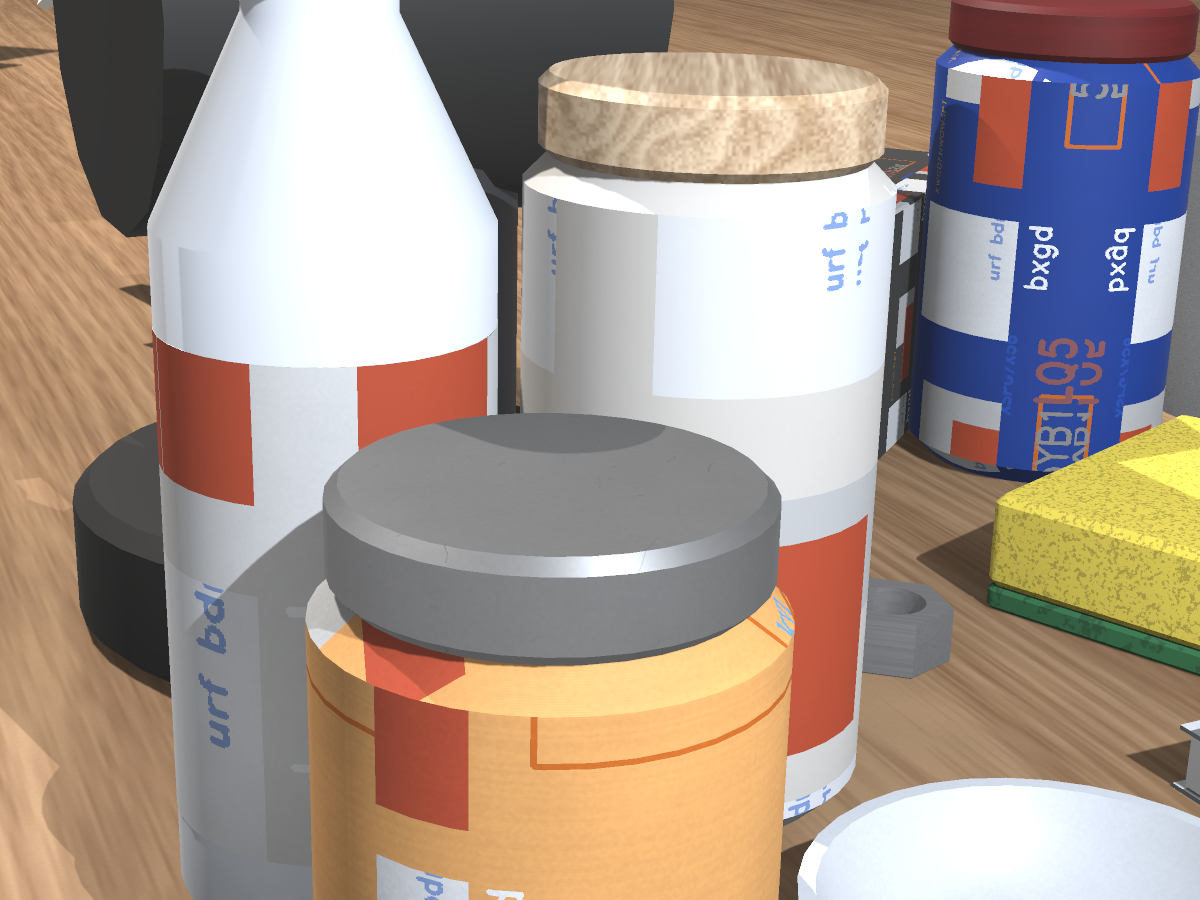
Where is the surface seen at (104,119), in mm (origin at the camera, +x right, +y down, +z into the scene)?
(-109, -73, 424)

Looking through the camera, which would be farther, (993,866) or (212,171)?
(993,866)

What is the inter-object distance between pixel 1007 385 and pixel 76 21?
282mm

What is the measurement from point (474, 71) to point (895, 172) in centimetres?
25.8

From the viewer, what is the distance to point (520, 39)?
405 mm

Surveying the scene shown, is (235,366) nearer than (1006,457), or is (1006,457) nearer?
(235,366)

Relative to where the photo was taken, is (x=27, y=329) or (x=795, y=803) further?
(x=27, y=329)

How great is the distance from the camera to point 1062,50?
0.535 meters

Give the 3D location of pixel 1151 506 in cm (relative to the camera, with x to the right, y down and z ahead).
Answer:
(13.5, 1.4, 47.2)

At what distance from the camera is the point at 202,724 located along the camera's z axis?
13.10 inches

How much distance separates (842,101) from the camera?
333mm

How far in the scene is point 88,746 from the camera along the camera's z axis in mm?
405

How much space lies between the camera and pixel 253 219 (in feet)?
0.985

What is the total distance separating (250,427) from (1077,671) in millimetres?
227

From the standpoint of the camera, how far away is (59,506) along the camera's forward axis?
540 mm

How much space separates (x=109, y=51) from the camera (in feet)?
1.352

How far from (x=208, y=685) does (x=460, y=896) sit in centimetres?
9.1

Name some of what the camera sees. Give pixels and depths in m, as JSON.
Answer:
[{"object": "nut", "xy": [905, 629], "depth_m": 0.442}]
